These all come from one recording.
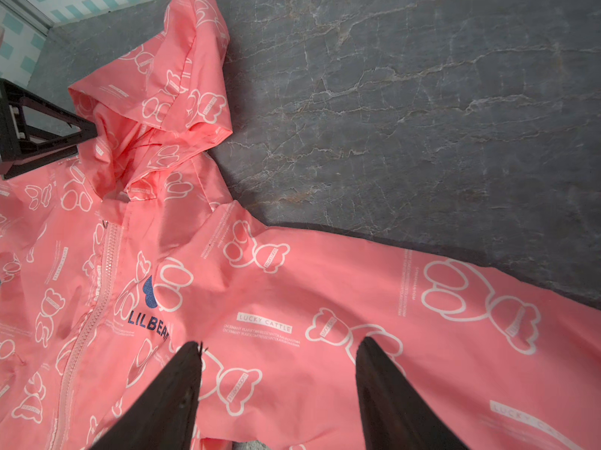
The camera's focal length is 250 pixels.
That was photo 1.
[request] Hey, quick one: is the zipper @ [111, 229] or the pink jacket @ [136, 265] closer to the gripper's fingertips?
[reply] pink jacket
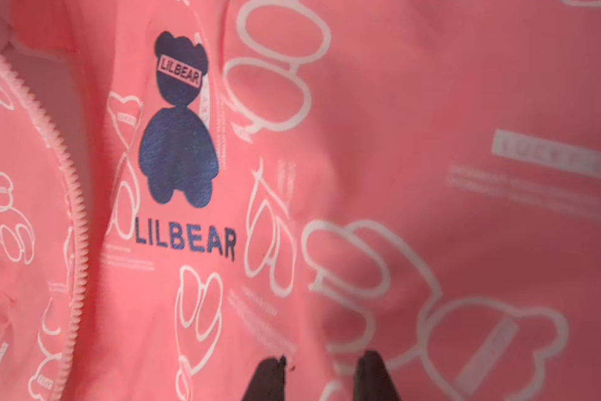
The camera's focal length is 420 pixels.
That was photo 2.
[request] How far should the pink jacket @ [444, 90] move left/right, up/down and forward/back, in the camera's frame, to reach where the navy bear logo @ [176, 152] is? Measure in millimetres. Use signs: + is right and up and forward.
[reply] (-92, -14, +70)
